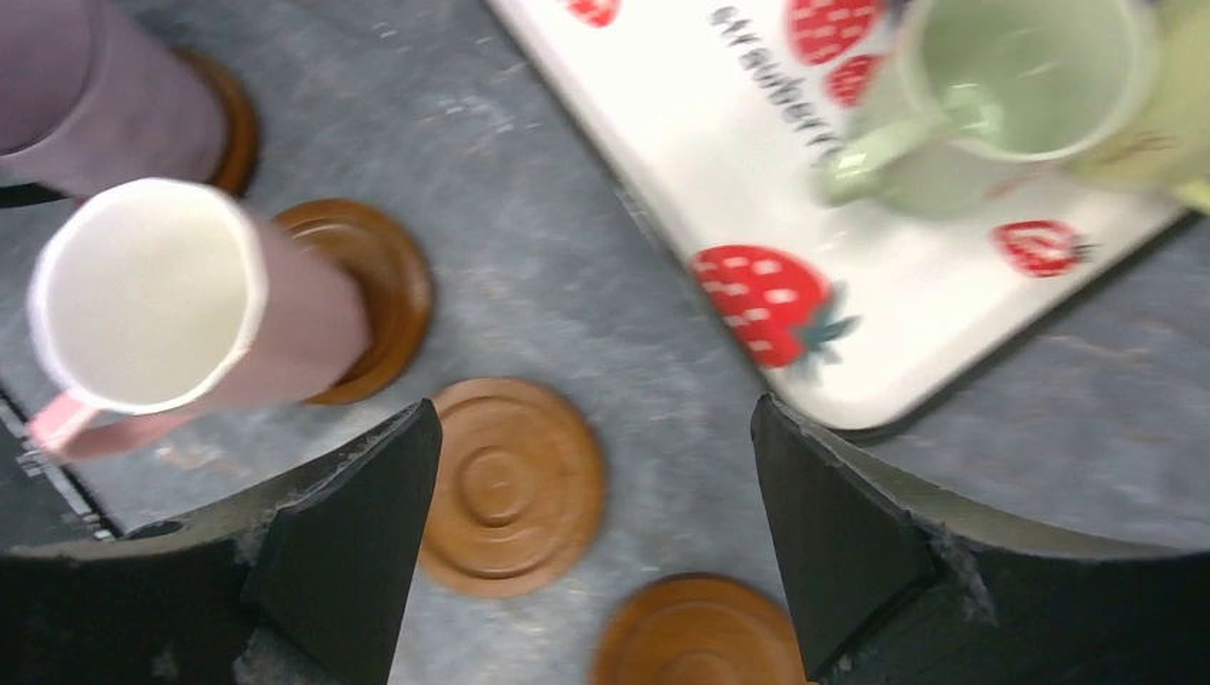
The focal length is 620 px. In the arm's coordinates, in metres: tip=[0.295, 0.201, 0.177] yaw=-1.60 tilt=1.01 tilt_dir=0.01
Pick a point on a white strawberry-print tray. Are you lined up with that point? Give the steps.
White strawberry-print tray: at (868, 298)
Spot straight below the gripper: (617, 416)
Offset right in the image ≈ 0.127 m
Offset up in the image ≈ 0.059 m
Image right, in the arm's axes = (cos(yaw), sin(yaw)) = (cos(-1.60), sin(-1.60)) = (-0.029, -1.000)
Image up, in the arm's axes = (-sin(yaw), cos(yaw)) = (1.000, -0.029)
Move = offset right * image right + offset up * image up = 0.127 * (-0.029, -1.000) + 0.059 * (1.000, -0.029) = (0.055, -0.129) m
Goal = tip + move = (0.295, 0.201) + (0.055, -0.129) = (0.350, 0.072) m
Distance to move = sqrt(0.055^2 + (-0.129)^2) = 0.140 m
Lined up (within 0.02 m)? 0.140 >= 0.02, so no
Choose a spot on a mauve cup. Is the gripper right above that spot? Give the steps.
Mauve cup: at (112, 113)
Spot straight below the gripper: (617, 416)
Offset right in the image ≈ -0.216 m
Offset up in the image ≈ 0.129 m
Image right, in the arm's axes = (cos(yaw), sin(yaw)) = (cos(-1.60), sin(-1.60)) = (-0.029, -1.000)
Image up, in the arm's axes = (-sin(yaw), cos(yaw)) = (1.000, -0.029)
Move = offset right * image right + offset up * image up = -0.216 * (-0.029, -1.000) + 0.129 * (1.000, -0.029) = (0.135, 0.212) m
Goal = tip + move = (0.295, 0.201) + (0.135, 0.212) = (0.430, 0.413) m
Distance to move = sqrt(0.135^2 + 0.212^2) = 0.251 m
Lined up (within 0.02 m)? 0.251 >= 0.02, so no
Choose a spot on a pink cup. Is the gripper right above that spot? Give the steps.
Pink cup: at (199, 320)
Spot straight below the gripper: (617, 416)
Offset right in the image ≈ -0.172 m
Offset up in the image ≈ 0.038 m
Image right, in the arm's axes = (cos(yaw), sin(yaw)) = (cos(-1.60), sin(-1.60)) = (-0.029, -1.000)
Image up, in the arm's axes = (-sin(yaw), cos(yaw)) = (1.000, -0.029)
Move = offset right * image right + offset up * image up = -0.172 * (-0.029, -1.000) + 0.038 * (1.000, -0.029) = (0.043, 0.171) m
Goal = tip + move = (0.295, 0.201) + (0.043, 0.171) = (0.338, 0.372) m
Distance to move = sqrt(0.043^2 + 0.171^2) = 0.176 m
Lined up (within 0.02 m)? 0.176 >= 0.02, so no
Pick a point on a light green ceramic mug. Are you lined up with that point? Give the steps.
Light green ceramic mug: at (1015, 79)
Spot straight below the gripper: (617, 416)
Offset right in the image ≈ 0.182 m
Offset up in the image ≈ 0.151 m
Image right, in the arm's axes = (cos(yaw), sin(yaw)) = (cos(-1.60), sin(-1.60)) = (-0.029, -1.000)
Image up, in the arm's axes = (-sin(yaw), cos(yaw)) = (1.000, -0.029)
Move = offset right * image right + offset up * image up = 0.182 * (-0.029, -1.000) + 0.151 * (1.000, -0.029) = (0.146, -0.186) m
Goal = tip + move = (0.295, 0.201) + (0.146, -0.186) = (0.441, 0.015) m
Distance to move = sqrt(0.146^2 + (-0.186)^2) = 0.236 m
Lined up (within 0.02 m)? 0.236 >= 0.02, so no
